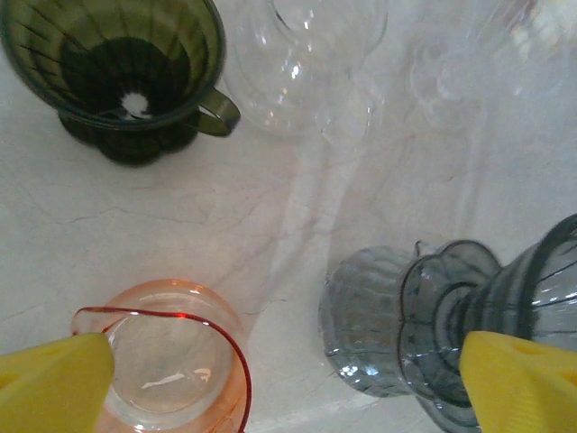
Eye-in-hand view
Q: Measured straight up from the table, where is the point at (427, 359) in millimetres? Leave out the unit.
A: 100
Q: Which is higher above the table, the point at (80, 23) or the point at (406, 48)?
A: point at (80, 23)
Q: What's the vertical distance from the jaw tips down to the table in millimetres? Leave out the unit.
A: 165
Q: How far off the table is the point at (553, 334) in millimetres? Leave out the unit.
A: 127
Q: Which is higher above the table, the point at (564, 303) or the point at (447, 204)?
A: point at (564, 303)
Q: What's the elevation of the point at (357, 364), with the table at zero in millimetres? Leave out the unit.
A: 43
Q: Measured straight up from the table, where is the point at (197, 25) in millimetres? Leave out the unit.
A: 70
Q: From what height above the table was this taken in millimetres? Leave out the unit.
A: 257
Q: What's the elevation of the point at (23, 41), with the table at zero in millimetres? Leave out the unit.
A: 77
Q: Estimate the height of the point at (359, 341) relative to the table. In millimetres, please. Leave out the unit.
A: 51
